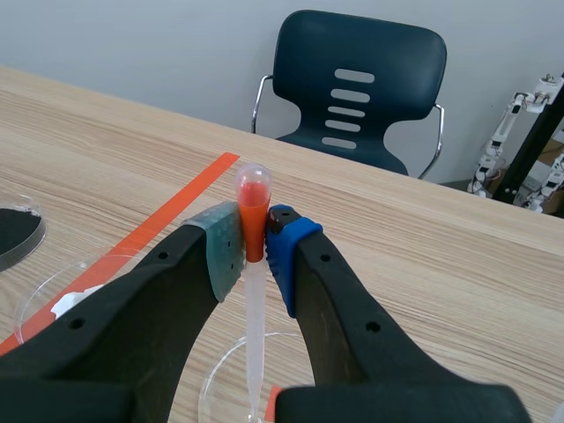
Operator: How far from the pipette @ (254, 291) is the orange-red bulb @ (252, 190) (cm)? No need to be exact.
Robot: 4 cm
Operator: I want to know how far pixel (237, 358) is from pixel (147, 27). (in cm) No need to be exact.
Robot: 96 cm
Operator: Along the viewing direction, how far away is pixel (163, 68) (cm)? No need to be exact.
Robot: 97 cm
